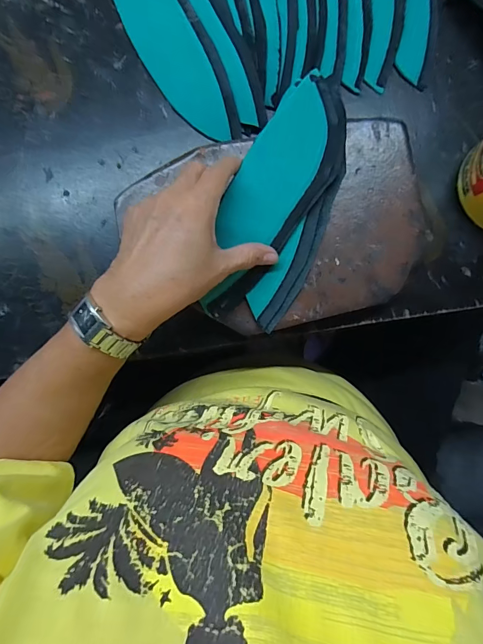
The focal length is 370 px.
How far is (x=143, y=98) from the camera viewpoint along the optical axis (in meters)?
0.350

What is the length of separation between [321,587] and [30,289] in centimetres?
33.4

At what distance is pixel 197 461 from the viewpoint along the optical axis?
224 mm

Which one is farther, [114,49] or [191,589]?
[114,49]

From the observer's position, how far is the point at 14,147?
350 millimetres

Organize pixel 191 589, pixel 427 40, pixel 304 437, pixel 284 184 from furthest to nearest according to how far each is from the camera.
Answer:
1. pixel 427 40
2. pixel 284 184
3. pixel 304 437
4. pixel 191 589

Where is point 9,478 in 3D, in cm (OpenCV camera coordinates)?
(-15.7, 10.5, 25.4)

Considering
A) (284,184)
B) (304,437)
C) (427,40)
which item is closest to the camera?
(304,437)

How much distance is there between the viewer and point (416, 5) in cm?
33.9

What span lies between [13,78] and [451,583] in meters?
0.511

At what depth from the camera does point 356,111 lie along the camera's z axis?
0.348 metres

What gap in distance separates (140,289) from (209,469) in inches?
4.75

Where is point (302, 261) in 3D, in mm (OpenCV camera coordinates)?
(55, -54, 326)

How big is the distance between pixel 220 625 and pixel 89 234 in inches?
12.45

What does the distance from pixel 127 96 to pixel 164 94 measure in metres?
0.037

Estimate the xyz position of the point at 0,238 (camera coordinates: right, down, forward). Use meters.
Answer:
(-0.232, -0.081, 0.352)

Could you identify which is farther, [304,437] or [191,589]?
[304,437]

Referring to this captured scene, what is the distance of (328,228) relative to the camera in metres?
0.329

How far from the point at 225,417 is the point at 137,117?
293 millimetres

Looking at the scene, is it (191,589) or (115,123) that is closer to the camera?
(191,589)

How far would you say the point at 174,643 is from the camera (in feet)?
0.492

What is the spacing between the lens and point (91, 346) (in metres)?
0.253

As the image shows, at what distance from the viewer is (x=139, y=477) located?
216 millimetres
